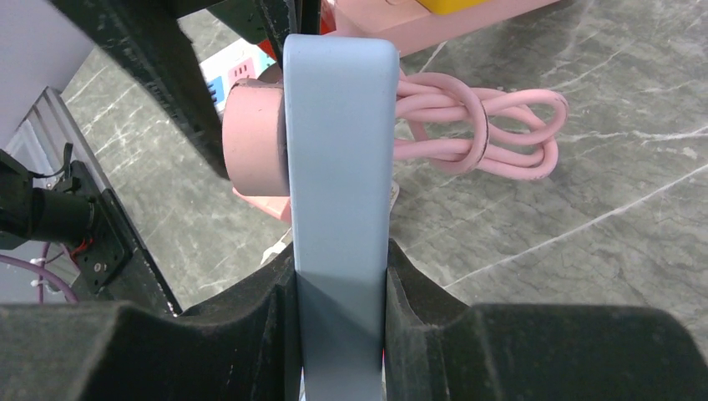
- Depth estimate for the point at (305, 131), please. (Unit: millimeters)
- Approximately 89 mm
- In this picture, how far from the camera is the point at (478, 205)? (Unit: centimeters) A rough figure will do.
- Approximately 28 cm
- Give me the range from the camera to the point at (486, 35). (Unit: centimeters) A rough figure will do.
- Approximately 31 cm
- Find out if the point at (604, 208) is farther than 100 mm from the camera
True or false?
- True
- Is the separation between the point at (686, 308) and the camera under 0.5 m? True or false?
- True
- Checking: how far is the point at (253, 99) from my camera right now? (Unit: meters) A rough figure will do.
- Approximately 0.10 m
